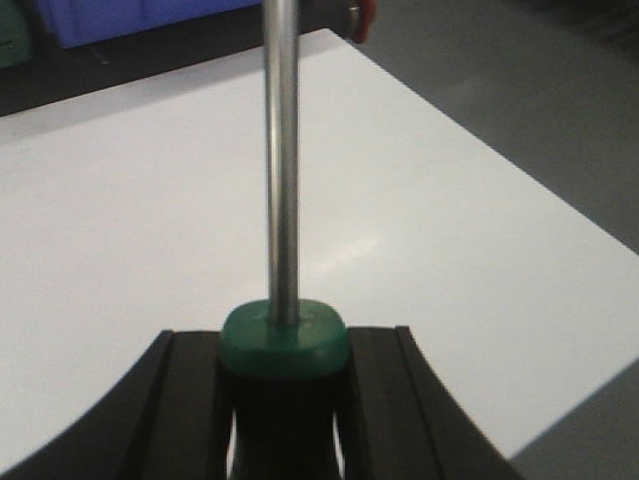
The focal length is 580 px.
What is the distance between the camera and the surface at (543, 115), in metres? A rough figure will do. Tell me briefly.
The depth of the surface at (543, 115) is 2.17 m.
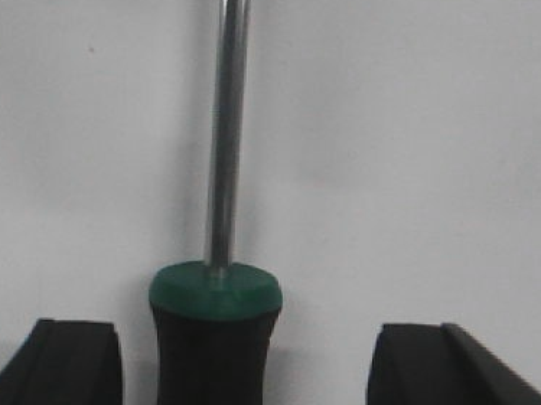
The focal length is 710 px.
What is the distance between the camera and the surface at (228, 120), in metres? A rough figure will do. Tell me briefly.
The depth of the surface at (228, 120) is 0.14 m.
